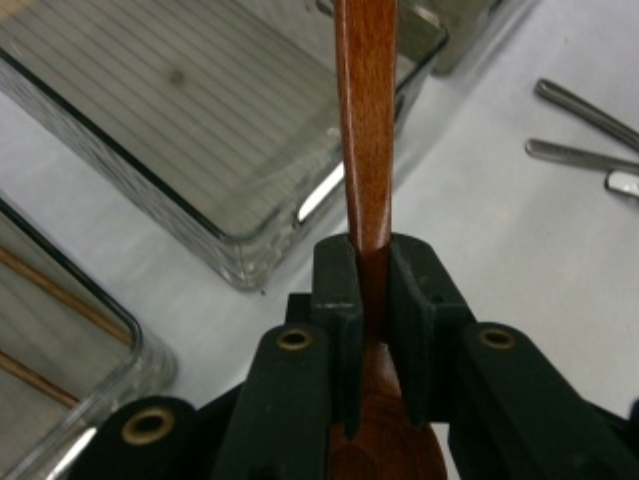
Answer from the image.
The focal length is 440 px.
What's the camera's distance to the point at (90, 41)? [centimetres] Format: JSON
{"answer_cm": 28}
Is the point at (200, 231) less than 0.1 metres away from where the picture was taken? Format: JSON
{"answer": false}
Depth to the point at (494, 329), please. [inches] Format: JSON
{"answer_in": 3}
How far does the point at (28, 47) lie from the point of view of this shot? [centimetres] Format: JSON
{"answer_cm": 27}
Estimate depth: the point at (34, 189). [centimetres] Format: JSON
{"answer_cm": 24}
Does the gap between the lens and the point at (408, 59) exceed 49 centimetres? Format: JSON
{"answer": false}
